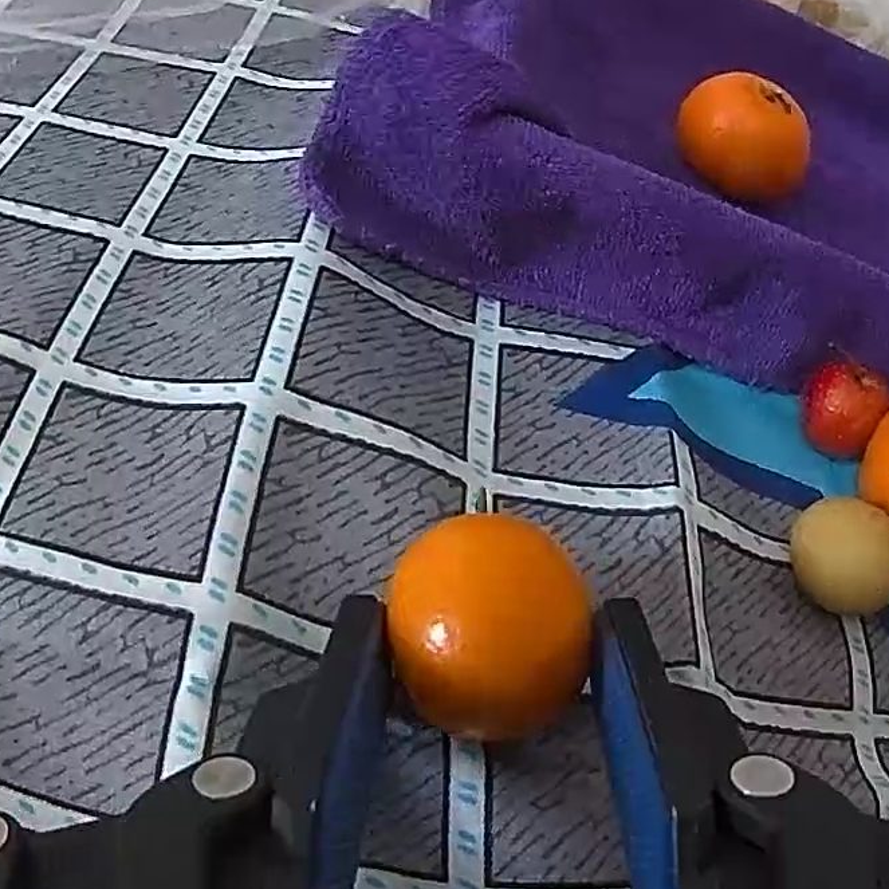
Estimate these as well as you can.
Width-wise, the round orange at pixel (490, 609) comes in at twenty-eight millimetres.
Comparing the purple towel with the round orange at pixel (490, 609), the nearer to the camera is the round orange.
